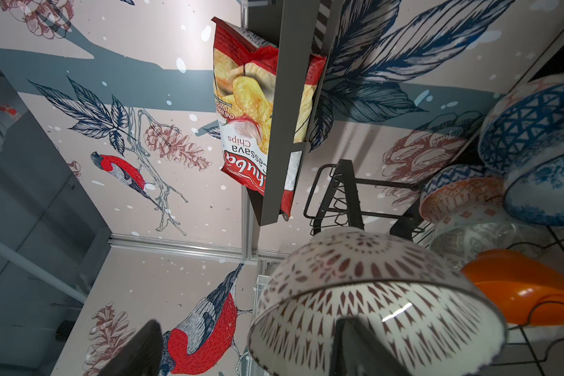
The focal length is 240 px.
Question: To get my fingers lined up with the plain orange bowl at column 519, row 283, which way and how far do I move sideways? A rough figure will do.
Answer: 28 cm to the right

Question: How far to go forward till I'm level with the plain orange bowl at column 519, row 283? A rough figure will do.
Answer: approx. 12 cm

